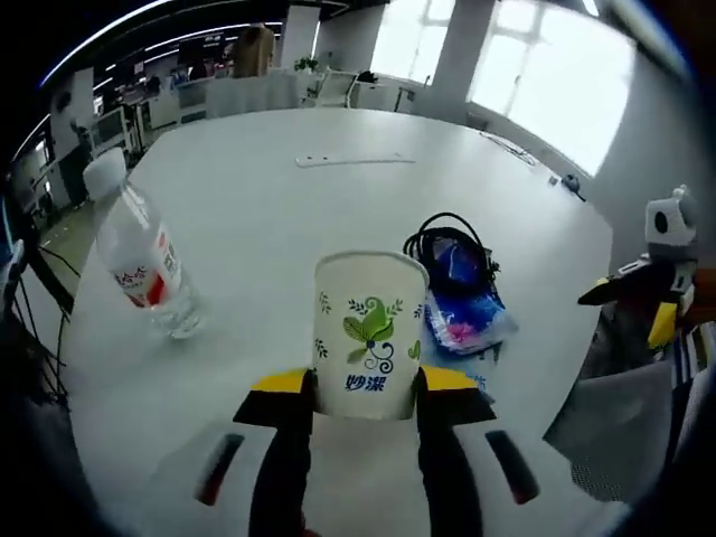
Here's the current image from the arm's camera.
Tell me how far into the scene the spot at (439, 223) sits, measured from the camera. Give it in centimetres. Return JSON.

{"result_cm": 37.0}

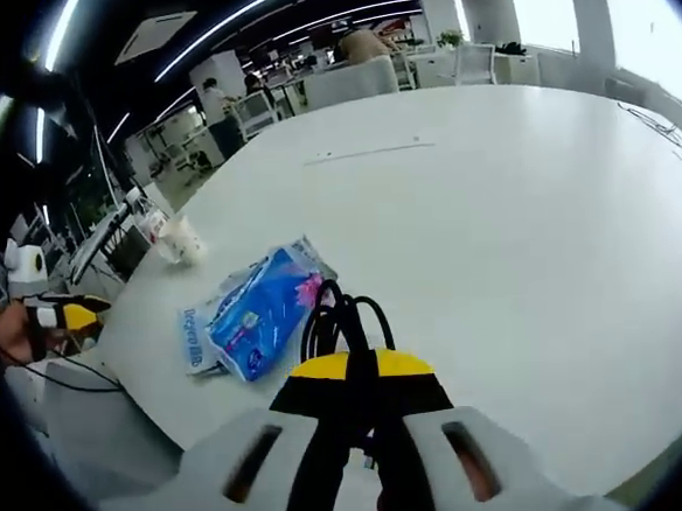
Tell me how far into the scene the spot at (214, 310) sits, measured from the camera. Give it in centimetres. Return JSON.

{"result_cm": 28.5}

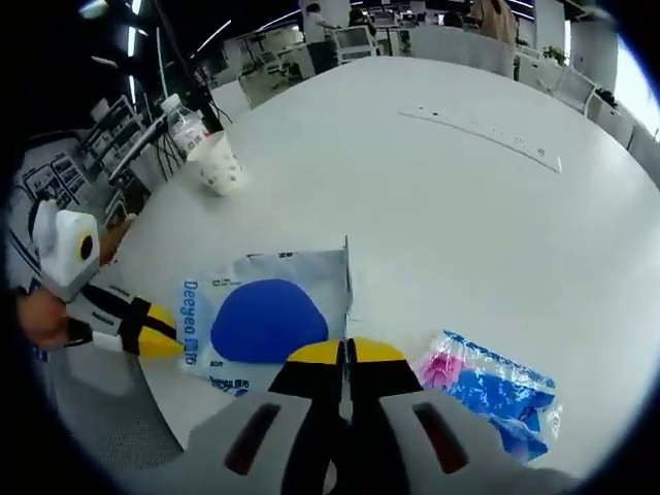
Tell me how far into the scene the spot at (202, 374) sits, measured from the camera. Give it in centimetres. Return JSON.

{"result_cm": 14.5}

